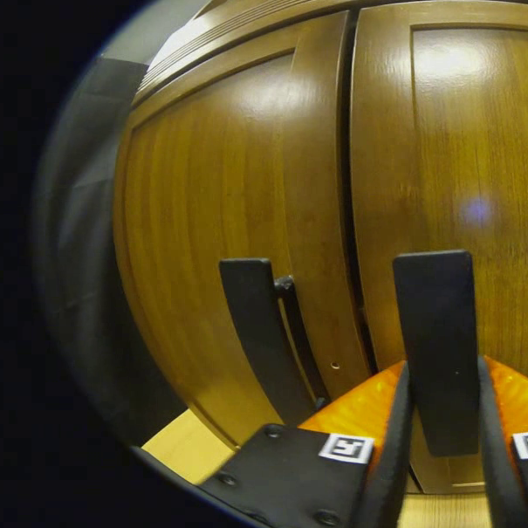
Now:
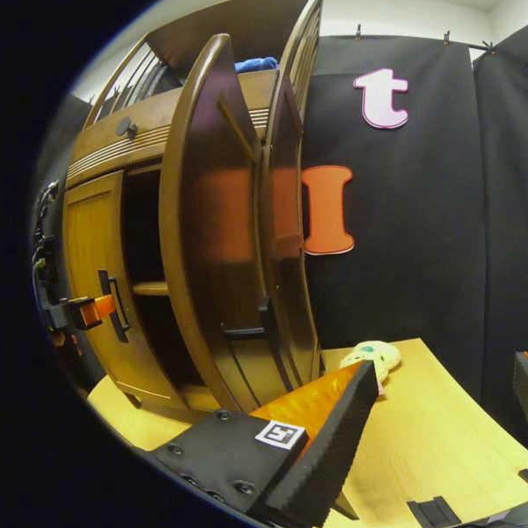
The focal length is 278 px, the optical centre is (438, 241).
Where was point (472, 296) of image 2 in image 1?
out of view
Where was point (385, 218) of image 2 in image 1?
out of view
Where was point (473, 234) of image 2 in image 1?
out of view
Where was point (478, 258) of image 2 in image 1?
out of view
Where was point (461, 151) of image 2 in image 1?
out of view
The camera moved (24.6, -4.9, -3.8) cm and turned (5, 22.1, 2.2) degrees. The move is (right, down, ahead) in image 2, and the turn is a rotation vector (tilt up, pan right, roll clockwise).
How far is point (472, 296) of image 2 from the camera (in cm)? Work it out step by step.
In image 1: out of view, so can't triangulate
Depth ≈ 89.3 cm
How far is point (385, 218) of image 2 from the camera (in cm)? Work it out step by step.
In image 1: out of view, so can't triangulate
Depth ≈ 79.0 cm
